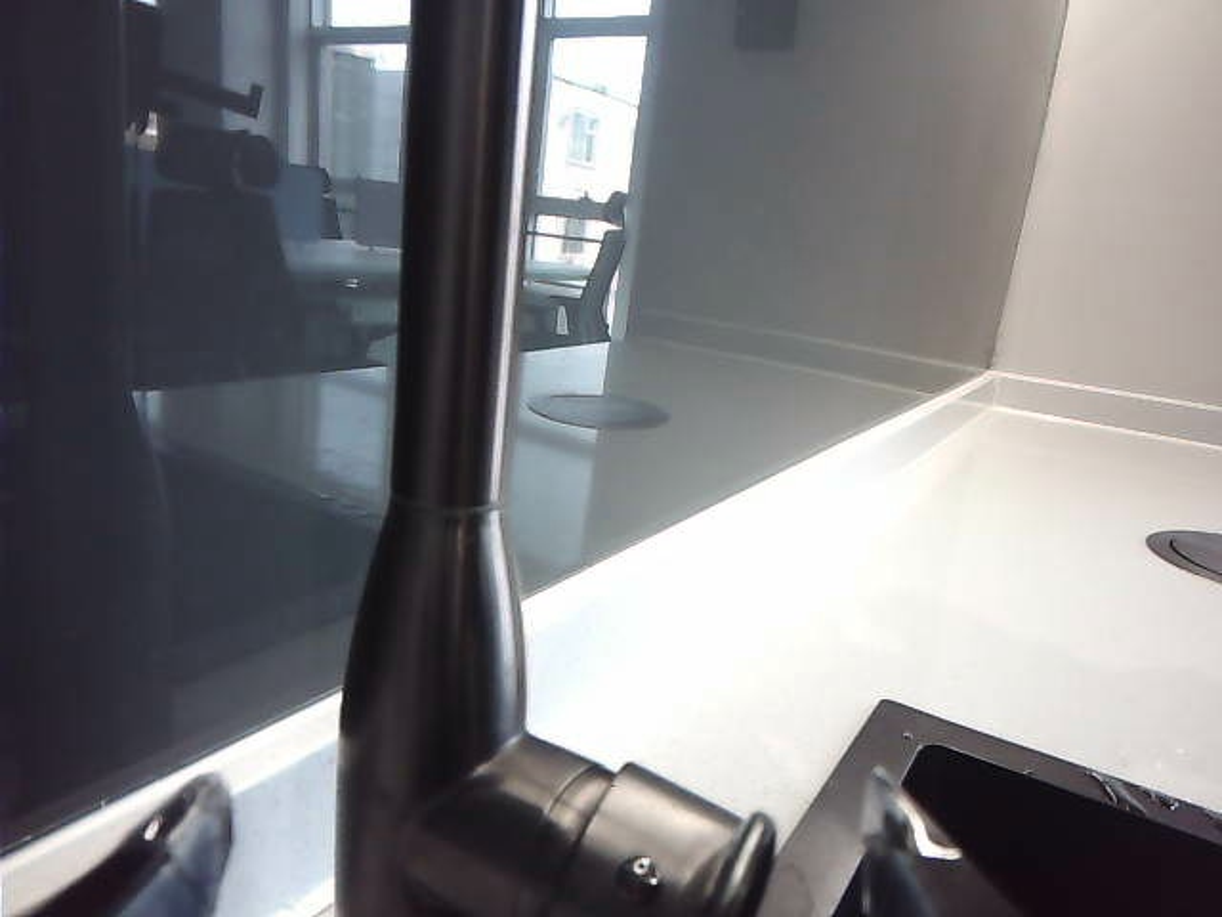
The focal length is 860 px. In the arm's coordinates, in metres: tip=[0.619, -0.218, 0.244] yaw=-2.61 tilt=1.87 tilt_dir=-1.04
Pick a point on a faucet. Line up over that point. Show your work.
Faucet: at (468, 816)
Going straight down, the gripper lands: below the picture
Gap right in the picture ≈ -0.022 m
Gap up in the picture ≈ 0.075 m
Picture right, in the arm's axes = (cos(yaw), sin(yaw)) = (cos(-2.61), sin(-2.61)) = (-0.862, -0.507)
Picture up, in the arm's axes = (-sin(yaw), cos(yaw)) = (0.507, -0.862)
Move = gap right × picture right + gap up × picture up = -0.022 × (-0.862, -0.507) + 0.075 × (0.507, -0.862) = (0.057, -0.053) m
Goal = tip + move = (0.619, -0.218) + (0.057, -0.053) = (0.676, -0.271) m
Distance to move = √(0.057² + (-0.053)²) = 0.078 m
Lined up before moving (within 0.02 m)? 0.078 ≥ 0.02, so no
